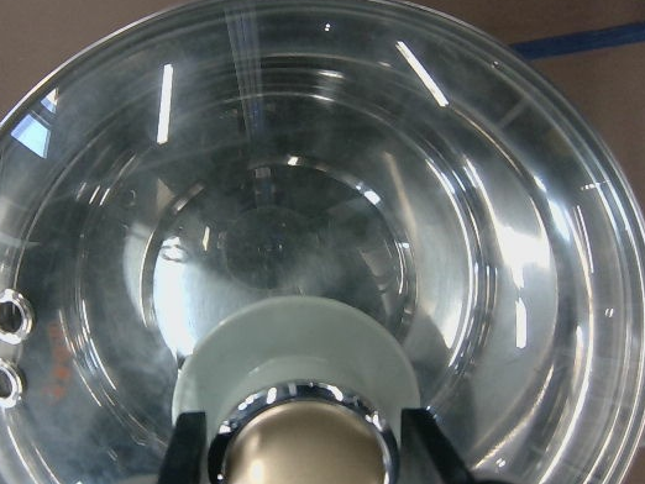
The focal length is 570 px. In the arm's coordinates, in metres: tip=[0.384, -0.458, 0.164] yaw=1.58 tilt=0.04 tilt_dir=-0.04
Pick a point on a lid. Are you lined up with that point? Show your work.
Lid: at (88, 210)
Going straight down, the gripper lands at: (303, 439)
Error right in the picture ~ -0.076 m
Error up in the picture ~ 0.058 m
Picture right, in the arm's axes = (cos(yaw), sin(yaw)) = (cos(1.58), sin(1.58)) = (-0.009, 1.000)
Picture up, in the arm's axes = (-sin(yaw), cos(yaw)) = (-1.000, -0.009)
Move = error right * picture right + error up * picture up = -0.076 * (-0.009, 1.000) + 0.058 * (-1.000, -0.009) = (-0.057, -0.077) m
New position = tip + move = (0.384, -0.458) + (-0.057, -0.077) = (0.327, -0.535) m
Distance to move = sqrt((-0.057)**2 + (-0.077)**2) = 0.096 m
Lined up (within 0.02 m)? 0.096 >= 0.02, so no
